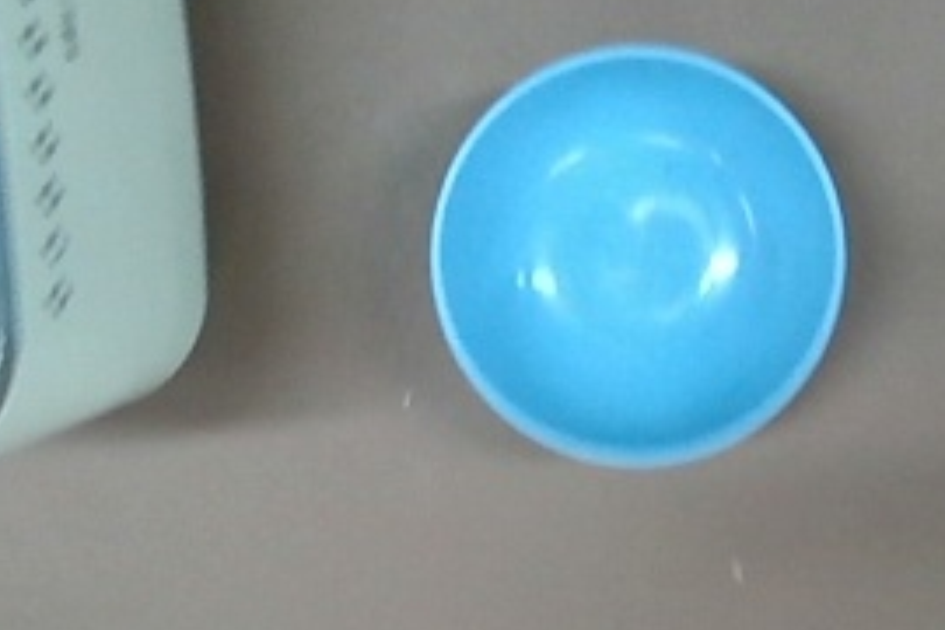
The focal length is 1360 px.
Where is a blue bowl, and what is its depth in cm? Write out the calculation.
Location: (642, 239)
Edge pixels: (491, 404), (786, 109)
Apparent size = √((786 − 491)² + (404 − 109)²) = 417 px
Actual size ≈ 13.6 cm
Distance = focal length × actual size / apparent size = 1360 × 13.6 / 417 = 44.4 cm
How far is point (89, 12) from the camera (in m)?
0.38
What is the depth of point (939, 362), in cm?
50.0
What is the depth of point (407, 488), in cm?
51.4
